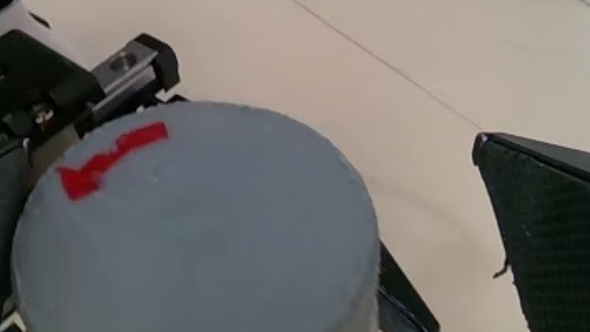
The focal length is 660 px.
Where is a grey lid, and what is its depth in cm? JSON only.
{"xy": [193, 291], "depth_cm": 7.6}
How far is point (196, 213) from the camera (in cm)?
8.5
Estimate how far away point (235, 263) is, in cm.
7.8
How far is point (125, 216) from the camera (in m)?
0.085
